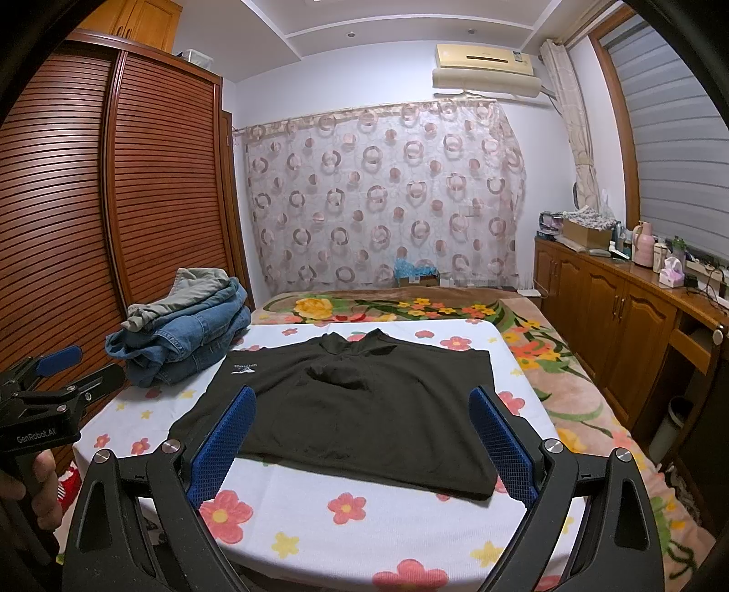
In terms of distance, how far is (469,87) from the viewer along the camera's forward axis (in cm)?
159.9

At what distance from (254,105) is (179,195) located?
170.2 cm

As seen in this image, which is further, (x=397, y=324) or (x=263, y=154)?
(x=263, y=154)

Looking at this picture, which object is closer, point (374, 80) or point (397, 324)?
point (397, 324)

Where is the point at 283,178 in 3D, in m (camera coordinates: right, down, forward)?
(-0.666, -1.127, 2.194)

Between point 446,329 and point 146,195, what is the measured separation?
1.159m

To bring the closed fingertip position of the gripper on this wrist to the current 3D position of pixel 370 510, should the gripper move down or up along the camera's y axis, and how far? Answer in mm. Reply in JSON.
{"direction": "down", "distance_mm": 142}

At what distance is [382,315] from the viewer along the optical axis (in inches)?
53.13

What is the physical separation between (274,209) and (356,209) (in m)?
0.723

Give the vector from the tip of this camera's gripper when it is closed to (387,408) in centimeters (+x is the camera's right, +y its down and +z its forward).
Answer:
(3.1, 8.2, 21.1)

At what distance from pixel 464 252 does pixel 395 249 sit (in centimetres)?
53.1

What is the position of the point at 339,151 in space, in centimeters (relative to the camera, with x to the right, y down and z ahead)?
(-17.8, -127.0, 203.6)

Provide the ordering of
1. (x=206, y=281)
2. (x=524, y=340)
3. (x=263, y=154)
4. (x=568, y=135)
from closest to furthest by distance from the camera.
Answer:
(x=206, y=281) < (x=524, y=340) < (x=568, y=135) < (x=263, y=154)

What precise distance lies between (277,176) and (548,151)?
2266mm

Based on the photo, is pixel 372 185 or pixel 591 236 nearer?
pixel 591 236

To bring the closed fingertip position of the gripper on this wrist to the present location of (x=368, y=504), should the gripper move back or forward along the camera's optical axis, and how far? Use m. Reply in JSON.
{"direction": "forward", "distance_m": 0.093}

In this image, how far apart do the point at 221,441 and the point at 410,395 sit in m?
0.303

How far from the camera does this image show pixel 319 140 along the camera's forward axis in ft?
6.686

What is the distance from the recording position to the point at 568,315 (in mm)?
1463

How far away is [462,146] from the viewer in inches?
72.28

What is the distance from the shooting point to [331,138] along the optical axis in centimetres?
201.1

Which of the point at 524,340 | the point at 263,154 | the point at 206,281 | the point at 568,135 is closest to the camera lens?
the point at 206,281

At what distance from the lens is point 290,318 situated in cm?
139.1

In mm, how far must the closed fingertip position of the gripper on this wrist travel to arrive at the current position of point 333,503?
174

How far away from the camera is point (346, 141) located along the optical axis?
6.558 feet

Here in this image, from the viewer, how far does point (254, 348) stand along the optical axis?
550 millimetres

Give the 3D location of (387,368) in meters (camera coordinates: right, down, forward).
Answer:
(0.037, 0.084, 0.423)
